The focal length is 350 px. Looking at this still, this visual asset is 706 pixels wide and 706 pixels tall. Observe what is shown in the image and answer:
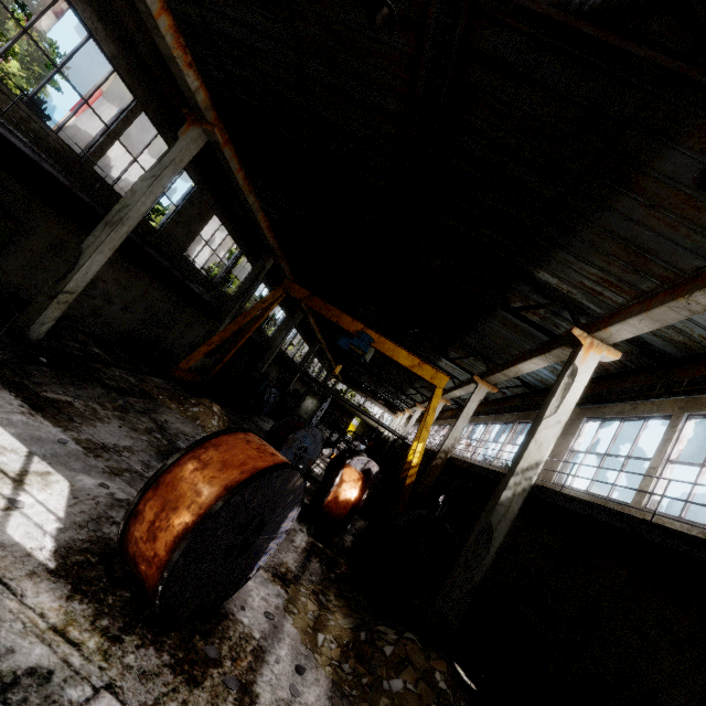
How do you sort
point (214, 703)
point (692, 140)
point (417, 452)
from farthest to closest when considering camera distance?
point (417, 452) > point (692, 140) > point (214, 703)

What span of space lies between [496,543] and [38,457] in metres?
8.57

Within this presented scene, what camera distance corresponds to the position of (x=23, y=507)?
4148mm

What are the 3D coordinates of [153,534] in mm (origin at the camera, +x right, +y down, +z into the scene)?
(-2035, 1854, 3607)

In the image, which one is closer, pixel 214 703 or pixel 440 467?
pixel 214 703

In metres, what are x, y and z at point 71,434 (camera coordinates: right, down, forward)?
(-5.05, 1.45, 6.32)

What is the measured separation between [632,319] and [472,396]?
30.9 feet

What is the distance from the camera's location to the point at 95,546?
4277 mm

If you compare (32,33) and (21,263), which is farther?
(32,33)

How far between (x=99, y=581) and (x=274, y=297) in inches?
563

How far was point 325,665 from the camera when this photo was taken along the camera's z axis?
189 inches

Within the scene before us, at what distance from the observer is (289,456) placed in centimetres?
1170

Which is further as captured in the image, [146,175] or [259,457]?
[146,175]

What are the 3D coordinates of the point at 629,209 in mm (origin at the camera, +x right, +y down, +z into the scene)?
(5648, -2942, 7215)

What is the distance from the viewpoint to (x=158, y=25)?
7.85m

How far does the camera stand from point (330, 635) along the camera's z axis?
5379 mm

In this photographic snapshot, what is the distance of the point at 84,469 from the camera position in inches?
220

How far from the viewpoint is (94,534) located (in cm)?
445

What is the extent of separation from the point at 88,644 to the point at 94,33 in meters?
13.5

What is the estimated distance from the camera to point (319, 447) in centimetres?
1270

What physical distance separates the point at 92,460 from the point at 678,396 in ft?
43.4

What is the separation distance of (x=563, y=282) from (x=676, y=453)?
5.11 m

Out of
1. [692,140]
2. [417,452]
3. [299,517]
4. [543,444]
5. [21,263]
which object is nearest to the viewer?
[692,140]
